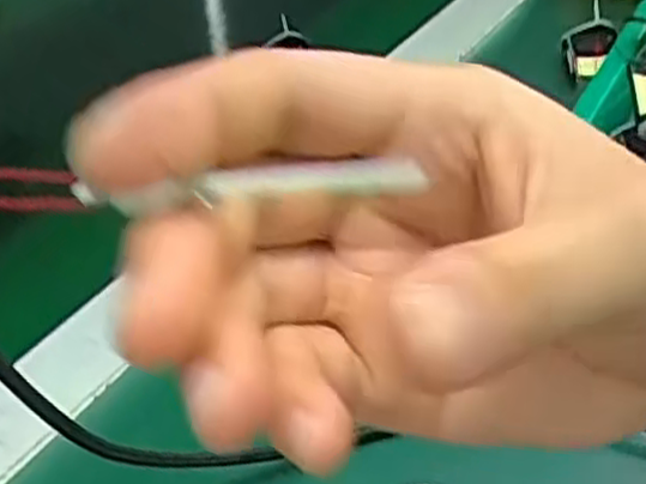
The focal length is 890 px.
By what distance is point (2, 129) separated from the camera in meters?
1.29

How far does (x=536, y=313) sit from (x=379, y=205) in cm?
4.7

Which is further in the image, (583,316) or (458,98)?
(458,98)

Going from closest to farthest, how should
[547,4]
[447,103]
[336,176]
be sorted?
1. [336,176]
2. [447,103]
3. [547,4]

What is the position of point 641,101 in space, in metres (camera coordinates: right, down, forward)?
(0.184, -0.081, 0.512)

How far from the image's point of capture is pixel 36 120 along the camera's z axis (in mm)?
1302

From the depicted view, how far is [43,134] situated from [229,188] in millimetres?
1241

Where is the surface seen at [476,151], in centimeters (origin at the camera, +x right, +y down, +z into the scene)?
(2.8, -1.7, 16.4)

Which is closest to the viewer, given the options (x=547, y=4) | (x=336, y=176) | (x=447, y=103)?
(x=336, y=176)

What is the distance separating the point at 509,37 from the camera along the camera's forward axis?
608mm

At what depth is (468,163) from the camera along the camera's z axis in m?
0.17

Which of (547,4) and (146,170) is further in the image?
(547,4)

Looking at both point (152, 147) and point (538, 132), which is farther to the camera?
point (538, 132)

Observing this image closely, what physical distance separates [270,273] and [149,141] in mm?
40

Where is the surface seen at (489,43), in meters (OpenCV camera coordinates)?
(0.115, -0.137, 0.614)

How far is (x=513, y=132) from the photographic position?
0.536ft

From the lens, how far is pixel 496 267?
132mm

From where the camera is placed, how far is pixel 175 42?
125.4cm

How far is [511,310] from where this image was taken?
0.13 m

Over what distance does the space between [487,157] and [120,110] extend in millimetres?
70

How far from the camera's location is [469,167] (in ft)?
0.54
